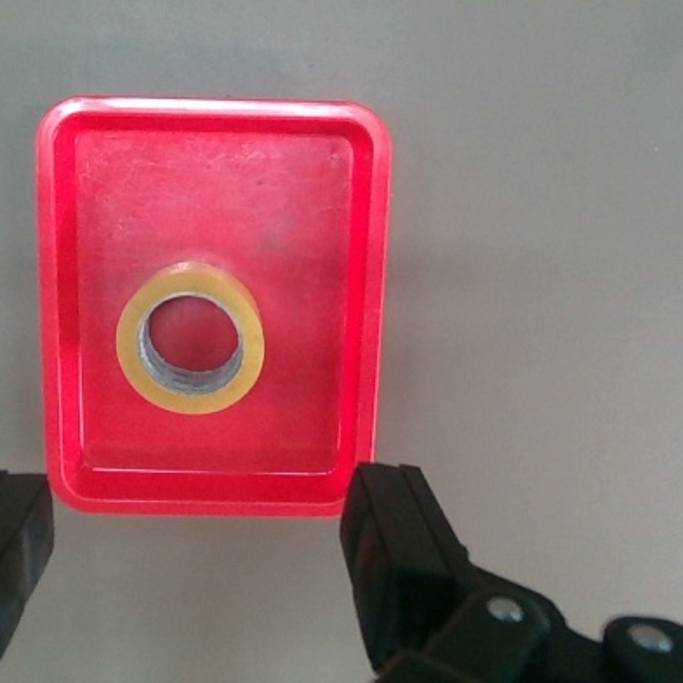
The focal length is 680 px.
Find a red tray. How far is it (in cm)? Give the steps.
Pixel: (254, 200)
Endpoints: (206, 512), (214, 100)
Apparent span = sqrt((214 - 206)**2 + (512 - 100)**2) = 412 px
Real span ~ 33.2 cm
Depth = focal length * real span / apparent span = 680 * 33.2 / 412 = 54.8 cm
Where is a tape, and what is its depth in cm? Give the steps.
Pixel: (174, 388)
Endpoints: (140, 288), (244, 393)
Apparent span = sqrt((244 - 140)**2 + (393 - 288)**2) = 148 px
Real span ~ 11.3 cm
Depth = focal length * real span / apparent span = 680 * 11.3 / 148 = 51.9 cm
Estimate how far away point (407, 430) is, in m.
0.57
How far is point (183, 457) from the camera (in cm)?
57.5
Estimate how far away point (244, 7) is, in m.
0.51
